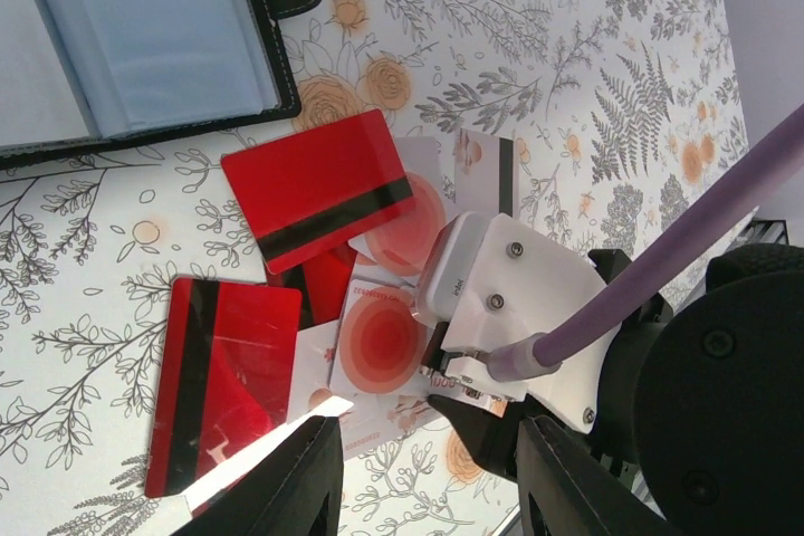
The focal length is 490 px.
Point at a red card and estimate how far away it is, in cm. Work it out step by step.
Location: (321, 187)
Endpoints: (299, 134), (347, 240)
Size in the image = sqrt((347 - 299)**2 + (240 - 134)**2) = 116 px
Actual size ~ 5.3 cm
Depth = focal length * actual size / size in the image = 490 * 5.3 / 116 = 22.4 cm
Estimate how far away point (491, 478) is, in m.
0.302
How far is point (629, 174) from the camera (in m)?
0.395
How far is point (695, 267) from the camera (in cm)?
47.1
